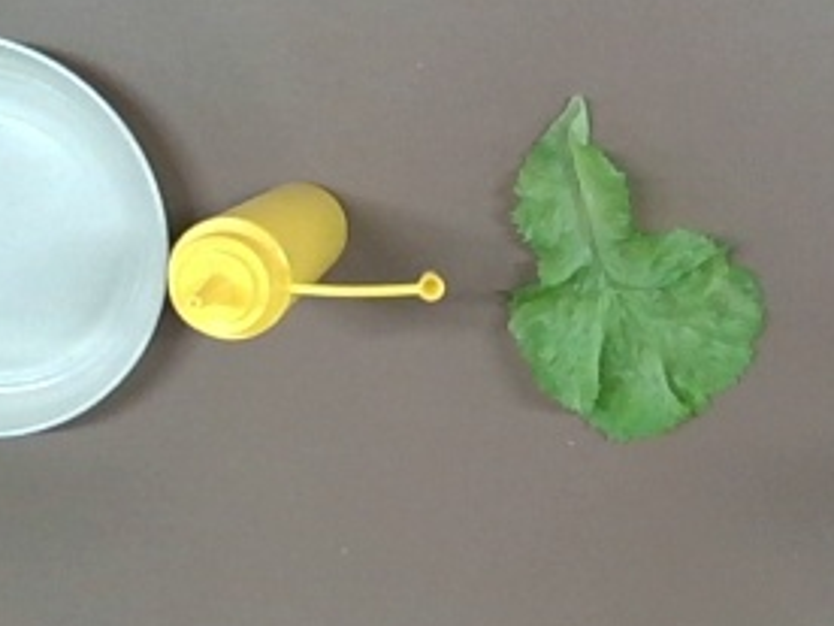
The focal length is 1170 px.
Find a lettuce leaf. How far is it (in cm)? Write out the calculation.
Position in the image: (636, 325)
Endpoints: (517, 196), (712, 399)
Apparent size = √((712 - 517)² + (399 - 196)²) = 281 px
Real size ≈ 14.2 cm
Distance from the camera = focal length × real size / apparent size = 1170 × 14.2 / 281 = 59.1 cm
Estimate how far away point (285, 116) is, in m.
0.572
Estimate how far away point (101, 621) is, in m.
0.626
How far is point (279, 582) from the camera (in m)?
0.621
